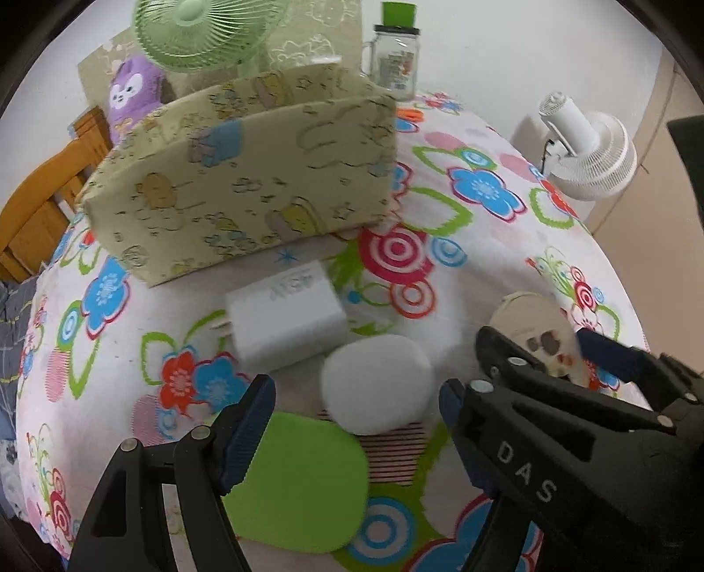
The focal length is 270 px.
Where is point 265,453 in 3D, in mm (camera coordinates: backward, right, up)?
(-112, -43, -70)

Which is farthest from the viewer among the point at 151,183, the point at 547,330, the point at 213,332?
the point at 213,332

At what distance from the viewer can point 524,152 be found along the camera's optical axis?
0.60 m

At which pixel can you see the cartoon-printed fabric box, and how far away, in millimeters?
(247, 185), 125 millimeters

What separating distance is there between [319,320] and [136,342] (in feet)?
0.47

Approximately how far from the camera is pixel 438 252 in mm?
180

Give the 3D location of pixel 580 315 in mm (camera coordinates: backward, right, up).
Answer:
(-156, 175, -6)

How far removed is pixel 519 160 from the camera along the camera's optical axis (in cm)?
26.4

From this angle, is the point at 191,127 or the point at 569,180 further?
the point at 569,180

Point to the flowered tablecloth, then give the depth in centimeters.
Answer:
(484, 229), 19.3 centimeters

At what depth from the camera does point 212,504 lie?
0.05 m

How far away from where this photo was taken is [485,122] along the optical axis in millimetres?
321

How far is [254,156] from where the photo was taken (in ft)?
0.37

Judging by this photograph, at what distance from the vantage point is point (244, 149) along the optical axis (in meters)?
0.11

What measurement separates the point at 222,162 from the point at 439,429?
0.569ft

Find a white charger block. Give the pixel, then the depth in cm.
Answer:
[286, 321], 12.7 cm

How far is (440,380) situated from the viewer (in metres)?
0.14

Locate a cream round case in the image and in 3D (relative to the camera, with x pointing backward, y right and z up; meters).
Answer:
[528,321], at (-0.129, 0.097, -0.008)

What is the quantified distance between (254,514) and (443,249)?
0.652 feet

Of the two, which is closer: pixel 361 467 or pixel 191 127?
pixel 361 467

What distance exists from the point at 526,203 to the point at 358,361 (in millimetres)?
231
